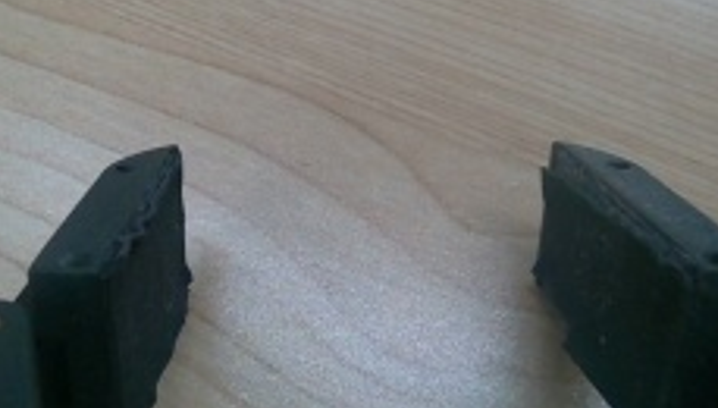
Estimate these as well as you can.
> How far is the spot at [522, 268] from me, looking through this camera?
11.5 centimetres
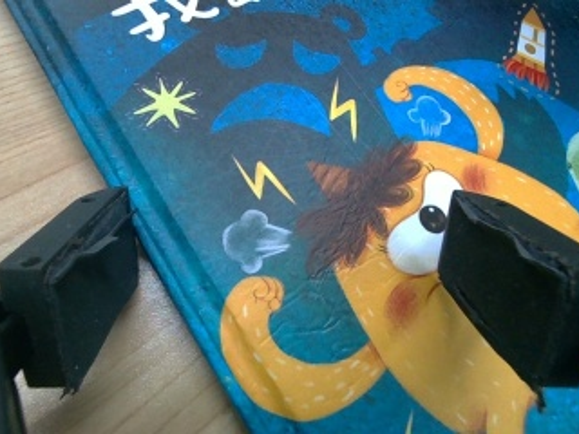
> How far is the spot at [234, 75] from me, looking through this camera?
11.0 centimetres
